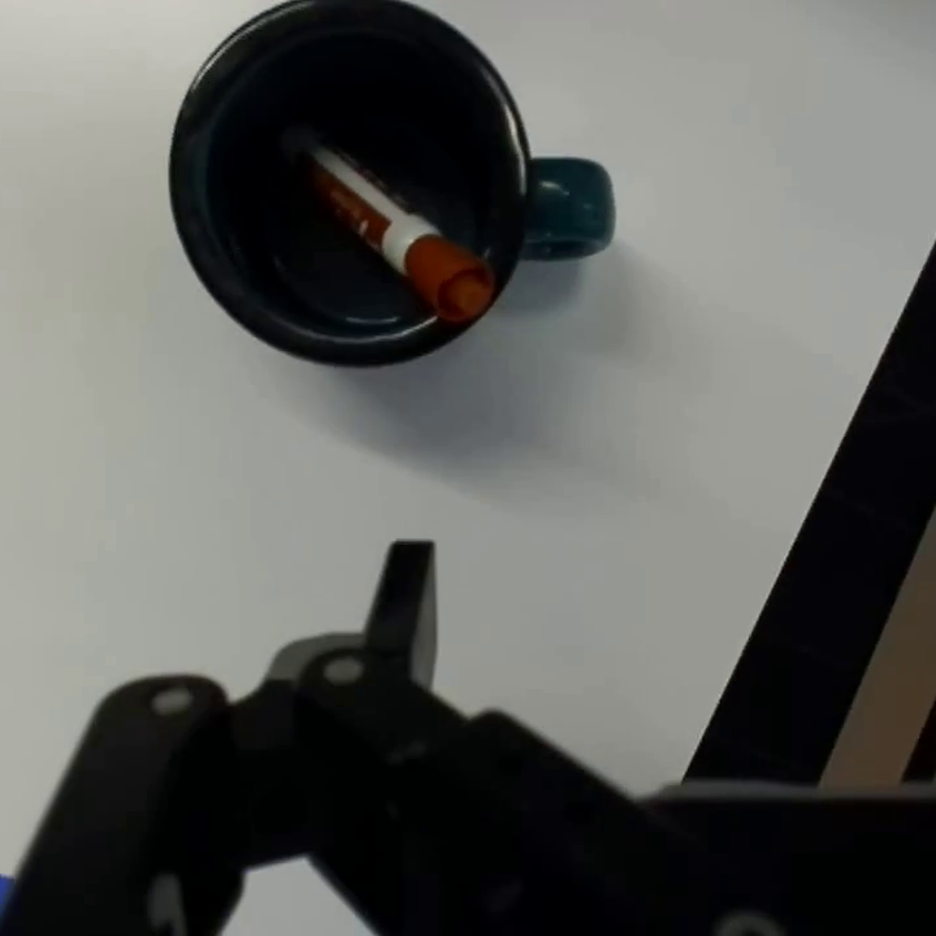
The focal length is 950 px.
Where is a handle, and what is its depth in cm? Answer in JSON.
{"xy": [572, 196], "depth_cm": 28.7}
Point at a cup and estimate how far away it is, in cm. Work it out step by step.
Location: (359, 69)
Edges: (242, 324), (490, 63)
Size in pixels = √((490 - 242)² + (324 - 63)²) = 360 px
Real size ≈ 10.1 cm
Depth = focal length × real size / size in pixels = 950 × 10.1 / 360 = 26.7 cm
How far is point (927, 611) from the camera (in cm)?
130.4
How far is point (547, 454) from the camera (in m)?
0.38
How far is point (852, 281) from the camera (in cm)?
37.8
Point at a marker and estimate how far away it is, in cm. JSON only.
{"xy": [451, 277], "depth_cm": 25.5}
